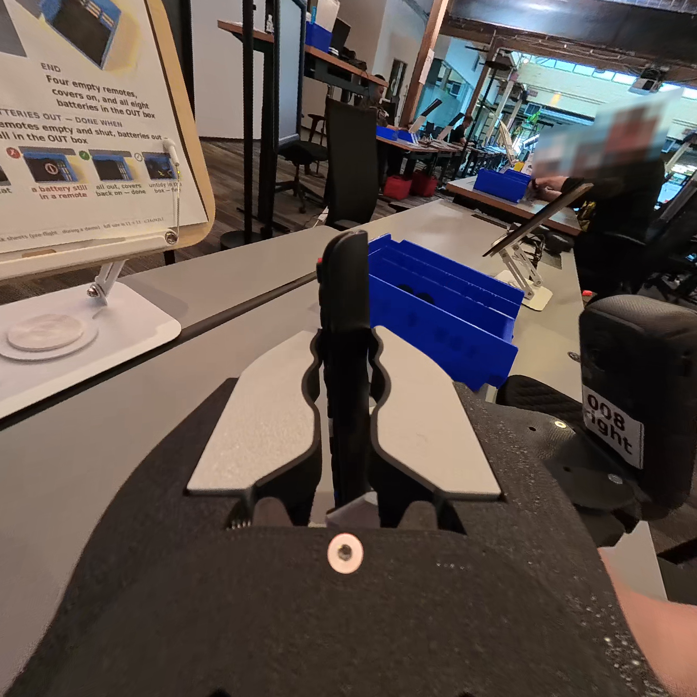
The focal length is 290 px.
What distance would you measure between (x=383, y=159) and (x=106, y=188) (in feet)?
14.363

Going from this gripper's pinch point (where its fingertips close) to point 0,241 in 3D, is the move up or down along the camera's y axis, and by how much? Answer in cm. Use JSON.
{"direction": "up", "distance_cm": 6.7}

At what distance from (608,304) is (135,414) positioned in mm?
376

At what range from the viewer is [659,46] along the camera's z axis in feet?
12.106

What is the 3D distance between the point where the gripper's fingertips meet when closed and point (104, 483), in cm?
25.1

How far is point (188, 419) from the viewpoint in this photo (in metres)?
0.079

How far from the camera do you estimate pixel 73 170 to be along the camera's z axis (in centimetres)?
23.2

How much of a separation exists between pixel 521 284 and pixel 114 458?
962 mm

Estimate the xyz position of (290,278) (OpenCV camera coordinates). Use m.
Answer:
(-0.112, -0.133, 0.562)

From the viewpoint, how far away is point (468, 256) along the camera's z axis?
1.019 meters

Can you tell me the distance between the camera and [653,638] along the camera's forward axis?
0.121 m

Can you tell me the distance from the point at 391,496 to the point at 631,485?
0.147 meters

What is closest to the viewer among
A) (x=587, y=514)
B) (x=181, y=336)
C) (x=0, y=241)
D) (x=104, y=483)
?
(x=587, y=514)

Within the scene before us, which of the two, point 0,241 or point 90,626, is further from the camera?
point 0,241

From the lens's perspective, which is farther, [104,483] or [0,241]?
[104,483]

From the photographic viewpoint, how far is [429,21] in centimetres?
454.7

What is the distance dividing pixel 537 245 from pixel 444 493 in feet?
5.268

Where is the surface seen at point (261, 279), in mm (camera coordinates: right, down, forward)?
(-160, -126, 537)

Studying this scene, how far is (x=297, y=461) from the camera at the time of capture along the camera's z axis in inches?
2.70

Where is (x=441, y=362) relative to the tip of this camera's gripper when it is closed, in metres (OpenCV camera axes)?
(0.142, 0.029, 0.300)

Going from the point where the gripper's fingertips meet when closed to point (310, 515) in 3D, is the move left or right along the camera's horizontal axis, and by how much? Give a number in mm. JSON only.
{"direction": "left", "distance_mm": 33}

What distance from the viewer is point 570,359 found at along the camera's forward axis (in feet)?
1.943

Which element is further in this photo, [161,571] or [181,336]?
[181,336]

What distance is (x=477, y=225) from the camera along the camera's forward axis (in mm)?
1401

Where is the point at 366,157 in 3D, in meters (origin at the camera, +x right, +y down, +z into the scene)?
(0.087, -0.910, 1.395)

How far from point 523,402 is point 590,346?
311 millimetres

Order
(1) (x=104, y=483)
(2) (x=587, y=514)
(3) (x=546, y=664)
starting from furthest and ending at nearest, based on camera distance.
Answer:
1. (1) (x=104, y=483)
2. (2) (x=587, y=514)
3. (3) (x=546, y=664)
